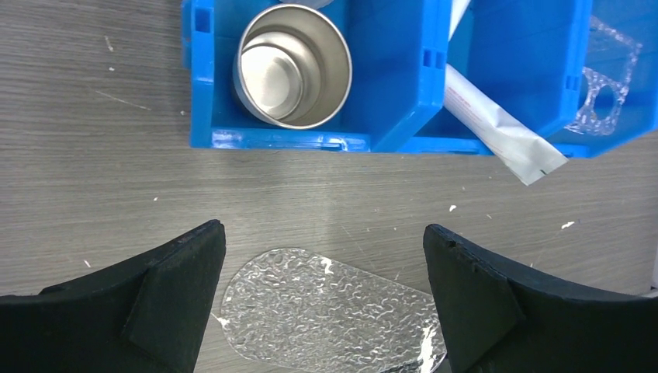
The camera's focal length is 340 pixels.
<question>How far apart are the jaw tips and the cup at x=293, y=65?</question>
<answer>approximately 187mm</answer>
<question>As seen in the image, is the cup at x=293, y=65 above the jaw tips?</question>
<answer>yes</answer>
